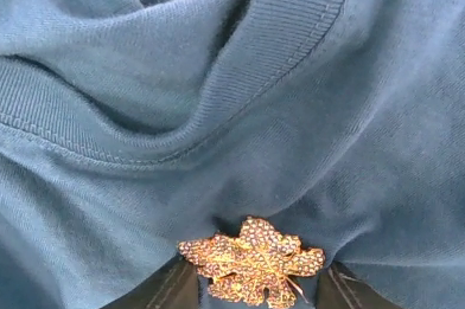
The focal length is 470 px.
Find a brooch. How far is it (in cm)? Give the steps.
Pixel: (250, 263)
Edges: (202, 239), (302, 291)
Size in the image = √((302 − 202)² + (291 − 239)²) = 113 px
Real size ≈ 3.5 cm
Distance from the camera = focal length × real size ÷ size in the image = 470 × 3.5 ÷ 113 = 14.6 cm
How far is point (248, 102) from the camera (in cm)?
10.7
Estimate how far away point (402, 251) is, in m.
0.132
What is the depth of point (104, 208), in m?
0.129
